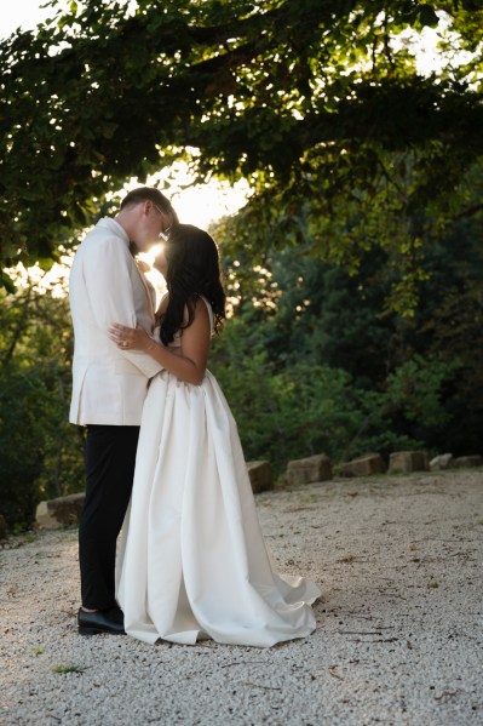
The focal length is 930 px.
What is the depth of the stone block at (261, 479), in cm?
957.4
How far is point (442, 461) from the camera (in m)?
12.477
